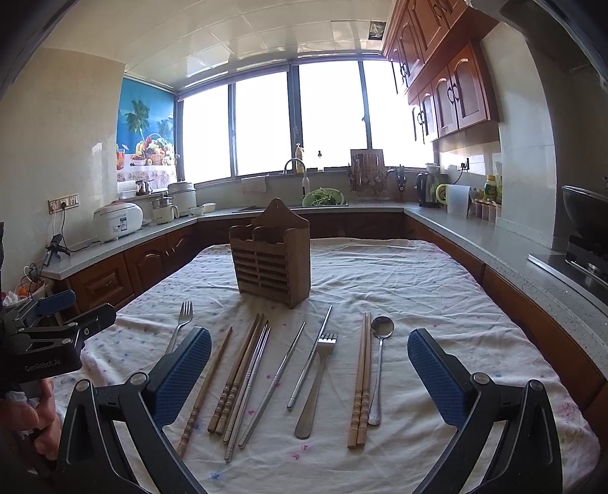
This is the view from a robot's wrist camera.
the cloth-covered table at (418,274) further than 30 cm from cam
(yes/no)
Yes

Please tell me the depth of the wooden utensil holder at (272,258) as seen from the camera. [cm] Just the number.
39.9

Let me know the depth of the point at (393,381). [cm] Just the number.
22.8

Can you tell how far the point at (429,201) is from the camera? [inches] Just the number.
52.5

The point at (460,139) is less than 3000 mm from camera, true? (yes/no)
Yes

